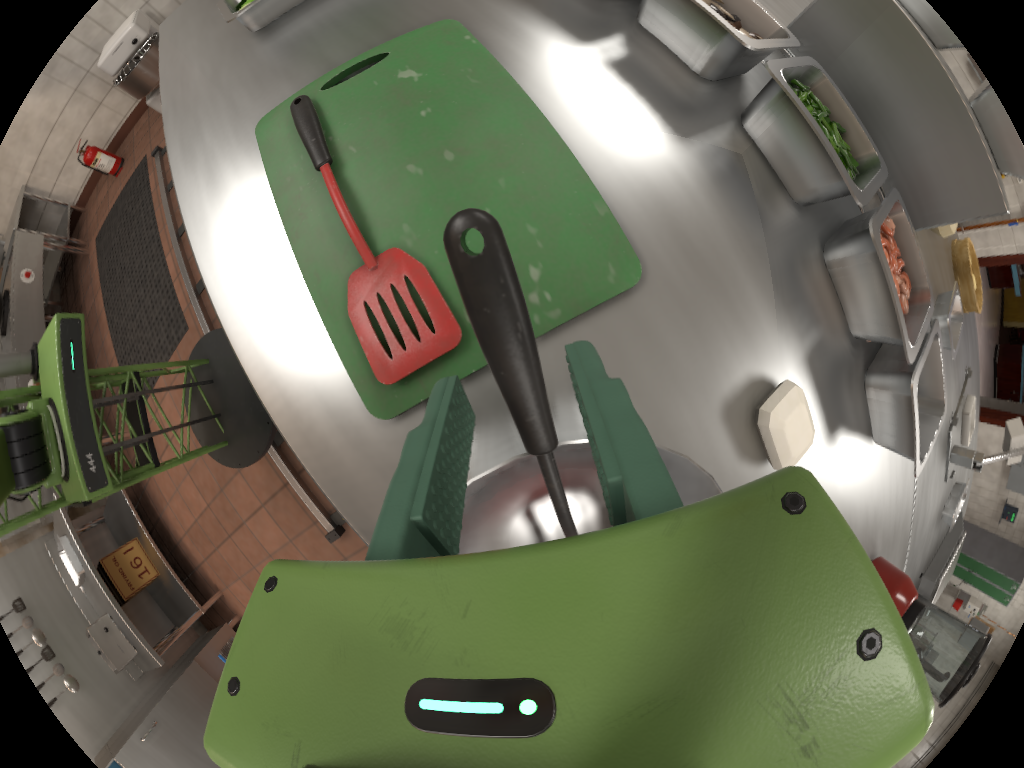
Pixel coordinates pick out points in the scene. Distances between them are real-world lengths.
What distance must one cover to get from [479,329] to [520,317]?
0.058 ft

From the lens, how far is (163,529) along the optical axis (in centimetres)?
117.7

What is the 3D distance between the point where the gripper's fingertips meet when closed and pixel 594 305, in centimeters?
14.4

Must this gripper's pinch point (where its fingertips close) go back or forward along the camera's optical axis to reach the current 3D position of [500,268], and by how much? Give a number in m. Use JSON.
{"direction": "back", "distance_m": 0.018}

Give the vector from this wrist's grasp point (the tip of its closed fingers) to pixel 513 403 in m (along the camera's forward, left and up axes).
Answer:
(0.012, 0.001, -0.015)

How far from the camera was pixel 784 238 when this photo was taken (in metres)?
0.271

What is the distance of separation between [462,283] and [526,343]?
3.7cm

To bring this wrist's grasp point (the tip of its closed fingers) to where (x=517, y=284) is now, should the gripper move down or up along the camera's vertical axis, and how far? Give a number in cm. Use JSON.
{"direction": "up", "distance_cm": 3.4}

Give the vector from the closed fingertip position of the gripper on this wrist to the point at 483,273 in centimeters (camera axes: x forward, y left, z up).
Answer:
(-1.8, 1.3, 3.7)

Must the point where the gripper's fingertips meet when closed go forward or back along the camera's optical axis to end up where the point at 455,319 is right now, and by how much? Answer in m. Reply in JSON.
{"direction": "forward", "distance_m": 0.104}

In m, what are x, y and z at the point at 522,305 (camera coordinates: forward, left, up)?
(0.137, -0.004, 0.032)

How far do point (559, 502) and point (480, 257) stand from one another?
0.468 feet

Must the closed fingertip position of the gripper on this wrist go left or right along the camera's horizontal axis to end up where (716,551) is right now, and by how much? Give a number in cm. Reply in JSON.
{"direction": "right", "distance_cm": 2.5}

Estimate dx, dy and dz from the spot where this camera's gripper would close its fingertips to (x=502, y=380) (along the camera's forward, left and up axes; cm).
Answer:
(0.6, 0.6, -0.5)

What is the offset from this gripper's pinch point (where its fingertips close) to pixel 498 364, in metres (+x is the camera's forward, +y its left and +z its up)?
(0.001, 0.008, 0.002)

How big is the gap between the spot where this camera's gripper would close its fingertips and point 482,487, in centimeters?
12.7

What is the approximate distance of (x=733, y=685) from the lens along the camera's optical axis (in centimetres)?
2.0

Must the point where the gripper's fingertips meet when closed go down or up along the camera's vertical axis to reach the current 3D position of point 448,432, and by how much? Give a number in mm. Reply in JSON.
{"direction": "down", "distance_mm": 22}

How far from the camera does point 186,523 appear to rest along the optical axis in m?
1.176

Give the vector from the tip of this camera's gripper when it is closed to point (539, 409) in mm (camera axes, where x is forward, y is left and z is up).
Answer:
(14, -11, -18)
